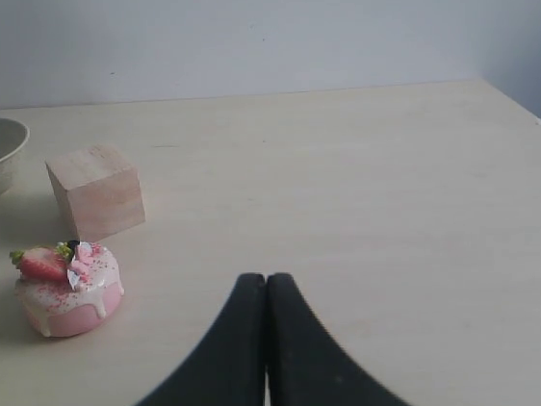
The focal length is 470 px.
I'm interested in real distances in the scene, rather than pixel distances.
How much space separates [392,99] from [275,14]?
0.198 m

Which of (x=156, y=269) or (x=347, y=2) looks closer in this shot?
(x=156, y=269)

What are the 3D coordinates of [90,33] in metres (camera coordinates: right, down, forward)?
(-0.234, -0.221, 0.604)

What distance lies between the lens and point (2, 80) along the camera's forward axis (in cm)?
63.0

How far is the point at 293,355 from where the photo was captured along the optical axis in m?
0.081

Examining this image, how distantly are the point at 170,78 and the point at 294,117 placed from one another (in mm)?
185

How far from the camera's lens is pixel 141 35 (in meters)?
0.613

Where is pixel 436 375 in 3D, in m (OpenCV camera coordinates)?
(0.103, 0.107, 0.307)

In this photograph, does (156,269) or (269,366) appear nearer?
(269,366)

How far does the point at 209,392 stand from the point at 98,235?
37.1 cm

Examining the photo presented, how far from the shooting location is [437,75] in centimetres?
70.1

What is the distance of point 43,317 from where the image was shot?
314mm

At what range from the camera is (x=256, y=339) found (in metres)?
0.087

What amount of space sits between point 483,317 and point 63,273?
0.950 ft

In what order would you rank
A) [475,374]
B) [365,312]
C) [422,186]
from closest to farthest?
[475,374] < [365,312] < [422,186]

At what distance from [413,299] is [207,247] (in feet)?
0.558

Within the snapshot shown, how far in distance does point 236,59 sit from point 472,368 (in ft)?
1.594

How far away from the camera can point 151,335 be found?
333 millimetres

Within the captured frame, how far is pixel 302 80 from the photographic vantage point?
0.679m

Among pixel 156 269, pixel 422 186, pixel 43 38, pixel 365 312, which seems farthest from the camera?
pixel 43 38

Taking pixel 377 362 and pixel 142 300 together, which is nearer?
pixel 377 362

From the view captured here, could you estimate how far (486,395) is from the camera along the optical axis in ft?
0.969

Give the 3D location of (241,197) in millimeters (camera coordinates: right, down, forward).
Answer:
(-29, -5, 470)
